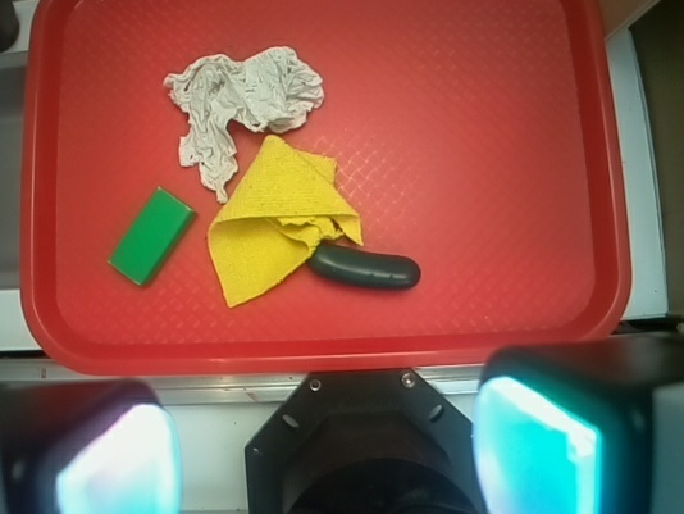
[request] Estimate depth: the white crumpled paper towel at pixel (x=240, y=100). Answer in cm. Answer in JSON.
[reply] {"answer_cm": 26.7}
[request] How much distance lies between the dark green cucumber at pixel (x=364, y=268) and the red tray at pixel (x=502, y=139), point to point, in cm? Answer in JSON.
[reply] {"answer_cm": 14.0}
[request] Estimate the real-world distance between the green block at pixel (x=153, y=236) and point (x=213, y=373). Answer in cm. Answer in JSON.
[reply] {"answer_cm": 9.6}
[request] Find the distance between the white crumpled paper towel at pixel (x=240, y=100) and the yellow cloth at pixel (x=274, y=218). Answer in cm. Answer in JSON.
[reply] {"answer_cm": 8.0}
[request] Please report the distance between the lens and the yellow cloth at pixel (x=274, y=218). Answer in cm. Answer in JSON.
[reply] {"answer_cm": 25.9}
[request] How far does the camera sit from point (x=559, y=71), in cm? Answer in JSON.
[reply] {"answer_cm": 30.6}
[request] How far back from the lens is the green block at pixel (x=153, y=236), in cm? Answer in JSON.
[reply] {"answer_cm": 26.7}
